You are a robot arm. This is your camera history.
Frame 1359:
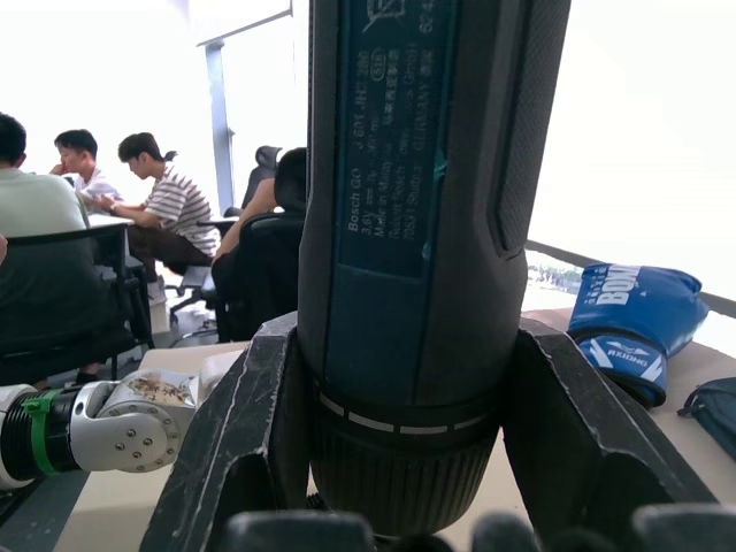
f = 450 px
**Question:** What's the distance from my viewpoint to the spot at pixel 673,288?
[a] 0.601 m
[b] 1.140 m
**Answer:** a

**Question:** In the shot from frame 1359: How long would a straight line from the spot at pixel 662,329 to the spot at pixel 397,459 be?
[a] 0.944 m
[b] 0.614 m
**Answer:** b

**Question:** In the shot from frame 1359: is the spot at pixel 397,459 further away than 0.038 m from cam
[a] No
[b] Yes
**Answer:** b

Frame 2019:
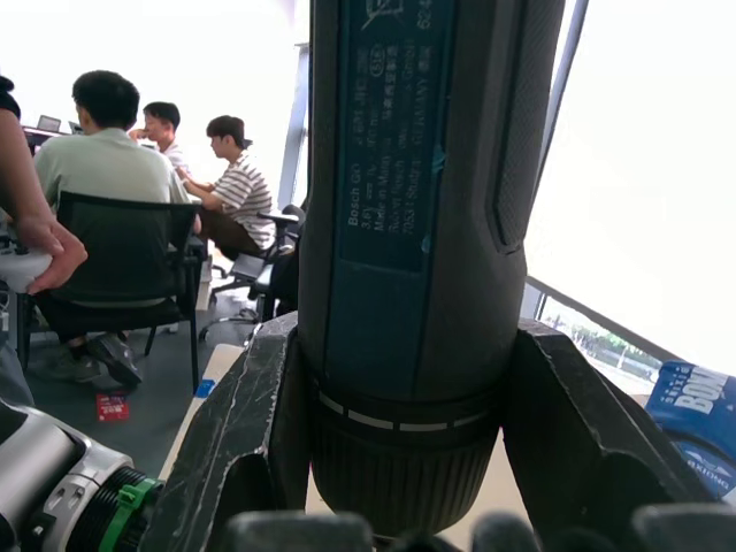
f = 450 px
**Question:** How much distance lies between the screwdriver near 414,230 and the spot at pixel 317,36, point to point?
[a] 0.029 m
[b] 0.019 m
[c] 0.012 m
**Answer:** a

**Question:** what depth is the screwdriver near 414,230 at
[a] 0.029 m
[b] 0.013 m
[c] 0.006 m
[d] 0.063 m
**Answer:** d

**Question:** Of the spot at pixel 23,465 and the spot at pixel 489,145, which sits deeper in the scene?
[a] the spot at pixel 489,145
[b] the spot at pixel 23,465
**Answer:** b

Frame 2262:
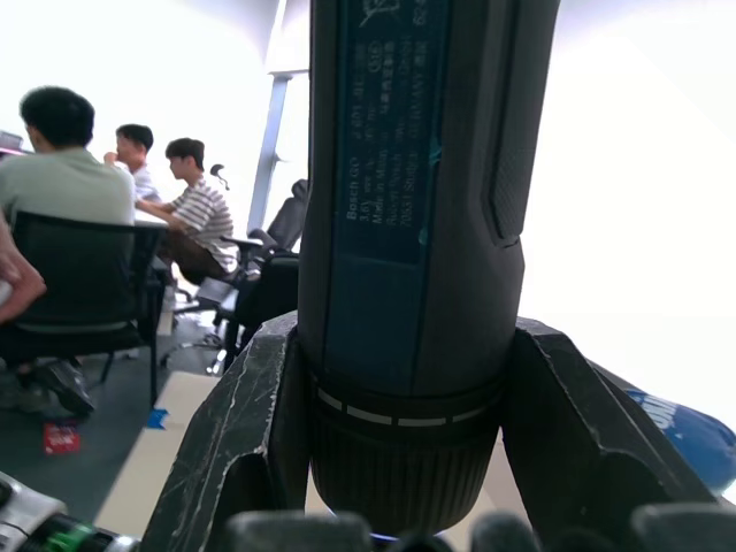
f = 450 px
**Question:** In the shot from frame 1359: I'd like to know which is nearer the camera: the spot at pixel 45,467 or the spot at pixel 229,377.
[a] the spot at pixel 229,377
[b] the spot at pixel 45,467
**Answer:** a

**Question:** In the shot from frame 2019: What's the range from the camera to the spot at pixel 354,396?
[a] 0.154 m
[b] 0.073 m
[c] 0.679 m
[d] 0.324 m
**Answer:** b

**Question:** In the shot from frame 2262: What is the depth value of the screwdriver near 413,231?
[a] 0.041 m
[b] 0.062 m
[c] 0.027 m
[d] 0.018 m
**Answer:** b

